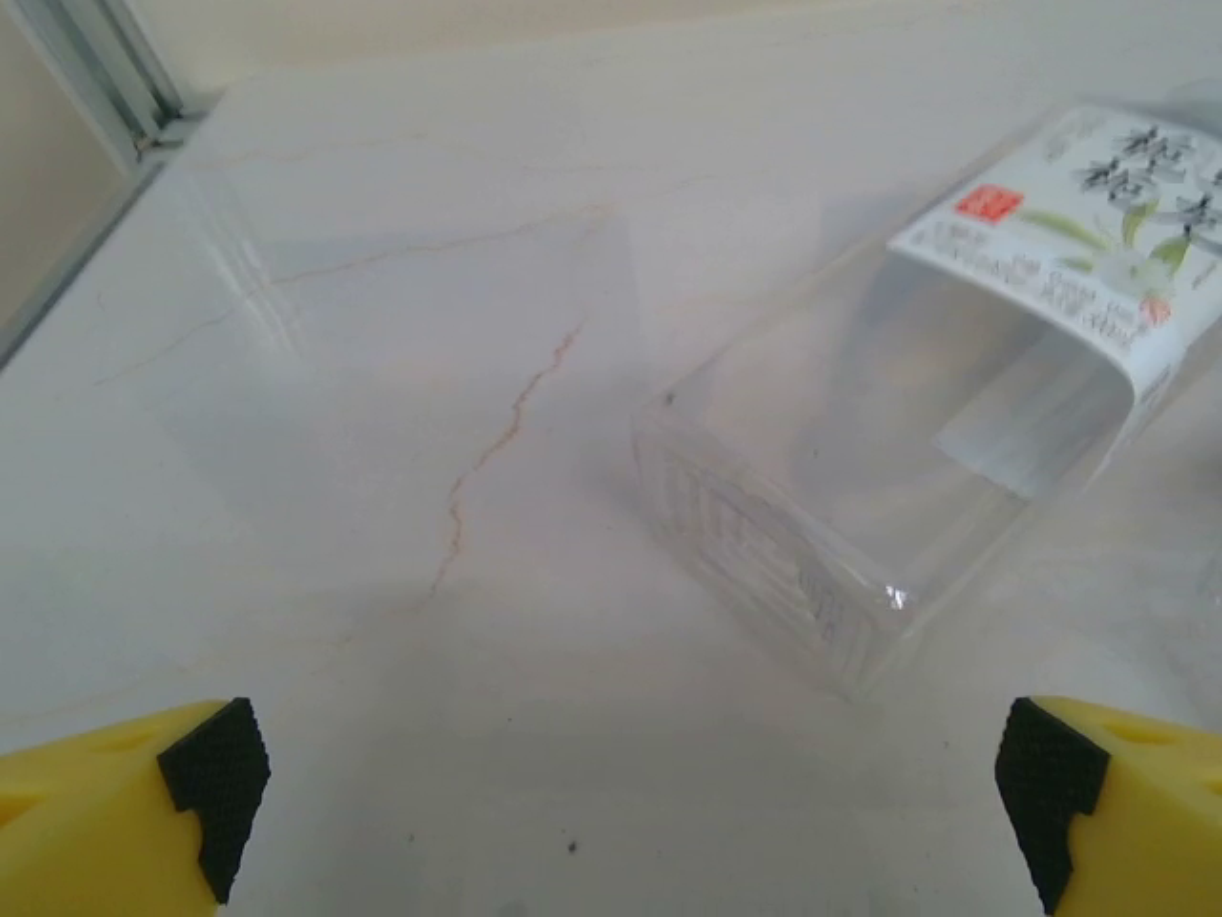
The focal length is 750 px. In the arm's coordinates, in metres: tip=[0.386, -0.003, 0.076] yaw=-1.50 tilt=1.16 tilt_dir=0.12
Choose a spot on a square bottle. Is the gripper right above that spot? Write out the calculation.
Square bottle: pixel (919, 459)
Spot straight below the gripper: (660, 855)
Gap right in the image ~ 0.068 m
Gap up in the image ~ 0.087 m
Image right, in the arm's axes = (cos(yaw), sin(yaw)) = (cos(-1.50), sin(-1.50)) = (0.071, -0.997)
Image up, in the arm's axes = (-sin(yaw), cos(yaw)) = (0.997, 0.071)
Move = gap right * image right + gap up * image up = 0.068 * (0.071, -0.997) + 0.087 * (0.997, 0.071) = (0.092, -0.062) m
Target = tip + move = (0.386, -0.003) + (0.092, -0.062) = (0.478, -0.065) m
Length of the move = sqrt(0.092**2 + (-0.062)**2) = 0.111 m
Lined up (within 0.02 m)? 0.111 >= 0.02, so no
